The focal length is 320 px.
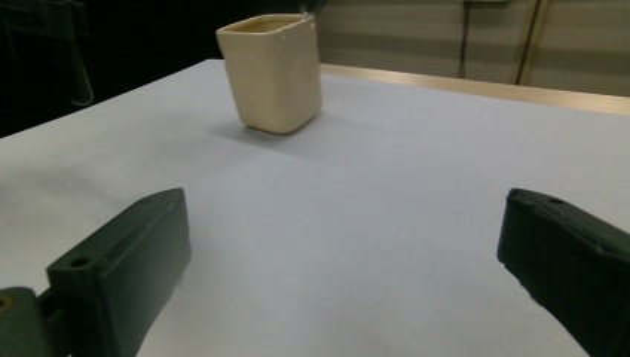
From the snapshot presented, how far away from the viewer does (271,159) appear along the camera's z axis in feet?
1.05

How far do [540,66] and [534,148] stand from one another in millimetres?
1232

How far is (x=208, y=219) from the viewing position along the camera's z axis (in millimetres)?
259

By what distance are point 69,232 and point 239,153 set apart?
0.16 metres

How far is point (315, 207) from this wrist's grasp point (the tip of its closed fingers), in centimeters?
14.4

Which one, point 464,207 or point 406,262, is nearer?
point 406,262

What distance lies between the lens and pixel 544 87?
126.3 centimetres

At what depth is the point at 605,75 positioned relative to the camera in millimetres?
1144

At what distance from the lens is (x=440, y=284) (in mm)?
188

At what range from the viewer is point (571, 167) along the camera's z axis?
25.8 cm

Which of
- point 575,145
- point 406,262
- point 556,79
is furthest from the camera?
point 556,79

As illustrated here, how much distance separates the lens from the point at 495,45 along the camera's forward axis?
1262 millimetres

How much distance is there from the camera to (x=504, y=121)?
327 mm

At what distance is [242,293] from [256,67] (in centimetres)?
21.0

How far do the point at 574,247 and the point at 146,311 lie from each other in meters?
0.09

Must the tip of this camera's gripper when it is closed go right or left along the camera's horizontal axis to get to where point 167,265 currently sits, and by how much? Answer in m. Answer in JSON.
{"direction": "left", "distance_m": 0.044}

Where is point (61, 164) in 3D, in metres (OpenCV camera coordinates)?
(-0.286, -0.015, 0.363)

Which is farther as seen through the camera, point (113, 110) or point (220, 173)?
point (113, 110)

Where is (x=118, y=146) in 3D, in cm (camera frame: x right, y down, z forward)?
(-23.3, -3.7, 38.1)

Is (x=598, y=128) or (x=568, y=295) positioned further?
(x=598, y=128)

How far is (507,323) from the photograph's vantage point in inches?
6.53

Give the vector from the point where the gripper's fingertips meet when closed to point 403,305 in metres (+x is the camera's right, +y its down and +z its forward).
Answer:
(0.041, 0.065, 0.068)

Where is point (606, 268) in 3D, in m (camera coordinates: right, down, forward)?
(0.055, 0.017, 0.060)

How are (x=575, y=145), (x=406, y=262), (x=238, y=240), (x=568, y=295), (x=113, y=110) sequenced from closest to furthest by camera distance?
1. (x=568, y=295)
2. (x=406, y=262)
3. (x=238, y=240)
4. (x=575, y=145)
5. (x=113, y=110)

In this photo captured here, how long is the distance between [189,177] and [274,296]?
0.548 feet

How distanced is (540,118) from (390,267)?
24.7 centimetres

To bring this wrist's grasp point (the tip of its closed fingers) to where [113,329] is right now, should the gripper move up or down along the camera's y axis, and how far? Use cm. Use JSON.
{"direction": "down", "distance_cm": 2.1}
